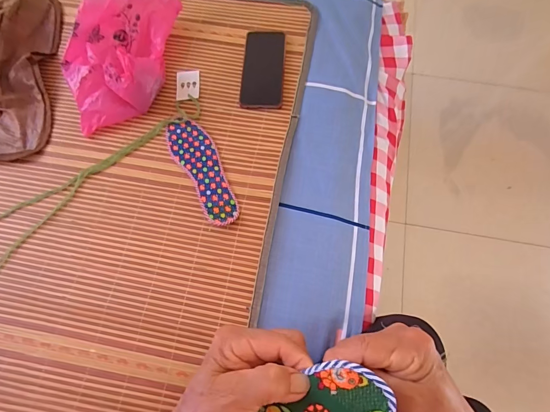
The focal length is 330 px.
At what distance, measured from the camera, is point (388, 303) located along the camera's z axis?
959 mm

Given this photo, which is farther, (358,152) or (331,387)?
(358,152)

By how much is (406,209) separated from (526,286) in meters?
0.40

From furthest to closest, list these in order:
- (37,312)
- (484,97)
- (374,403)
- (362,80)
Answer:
(484,97), (362,80), (37,312), (374,403)

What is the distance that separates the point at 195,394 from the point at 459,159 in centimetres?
115.6

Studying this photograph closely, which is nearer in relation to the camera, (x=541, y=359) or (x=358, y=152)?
(x=358, y=152)

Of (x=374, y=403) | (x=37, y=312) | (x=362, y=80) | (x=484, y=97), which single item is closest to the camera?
(x=374, y=403)

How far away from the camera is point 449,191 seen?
1073mm

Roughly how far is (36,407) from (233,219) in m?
0.37

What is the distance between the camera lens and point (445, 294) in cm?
94.5

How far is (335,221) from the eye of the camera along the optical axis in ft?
1.77

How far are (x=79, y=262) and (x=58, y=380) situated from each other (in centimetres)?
16.3

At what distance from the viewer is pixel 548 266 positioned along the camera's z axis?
38.29 inches

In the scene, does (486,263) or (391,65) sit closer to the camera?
(391,65)

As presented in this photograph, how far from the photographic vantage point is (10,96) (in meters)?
0.60

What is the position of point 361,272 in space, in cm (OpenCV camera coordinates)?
(13.5, 10.4, 51.9)

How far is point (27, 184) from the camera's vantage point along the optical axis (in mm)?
566

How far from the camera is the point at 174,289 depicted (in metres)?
0.49

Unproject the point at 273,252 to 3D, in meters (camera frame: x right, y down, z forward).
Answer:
(-0.003, 0.071, 0.506)

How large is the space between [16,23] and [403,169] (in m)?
1.06

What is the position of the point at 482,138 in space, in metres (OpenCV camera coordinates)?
(0.716, -0.234, 1.139)

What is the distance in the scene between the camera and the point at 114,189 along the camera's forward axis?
0.55 metres

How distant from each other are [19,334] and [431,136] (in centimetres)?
119.6
